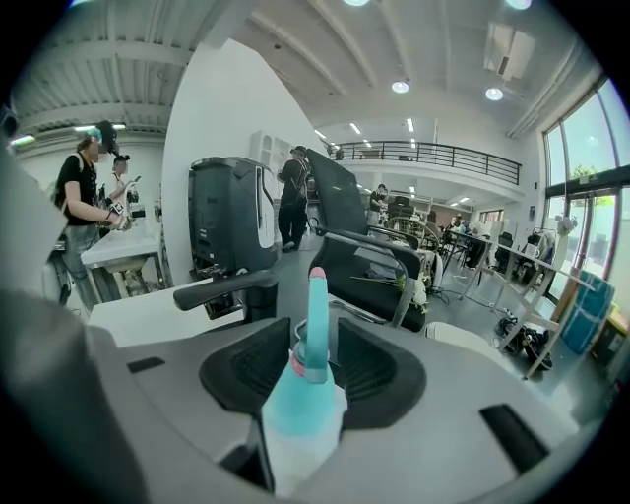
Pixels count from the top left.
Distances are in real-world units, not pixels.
Q1. distance between pixel 383,158 and pixel 440,251? A rough figure will do.
A1. Measured in 3D, the distance from pixel 383,158 to pixel 440,251 is 383 centimeters.

Q2. Tell me how far into the scene pixel 440,251 sits, measured from the camera. A rough figure will do.
A2. Along the camera's viewing axis, pixel 440,251 is 286 centimeters out.

Q3. Any idea how far pixel 214,231 is from pixel 409,291? A rough figure will do.
A3. Between pixel 214,231 and pixel 409,291, the distance is 130 centimeters.

Q4. Let me know the depth of pixel 214,231. A rough figure will do.
A4. Relative to the camera, pixel 214,231 sits at a depth of 105 centimeters.

Q5. How far into the scene is pixel 339,262, counting from the camera? A rough figure will do.
A5. Pixel 339,262 lies at roughly 79 centimeters from the camera.

Q6. How far does pixel 383,158 lie from the point of view of this shot? A rough figure will do.
A6. From the look of it, pixel 383,158 is 466 centimeters from the camera.

Q7. Which is nearer in depth, pixel 409,291 or pixel 320,260?
A7. Out of pixel 409,291 and pixel 320,260, closest to the camera is pixel 409,291.

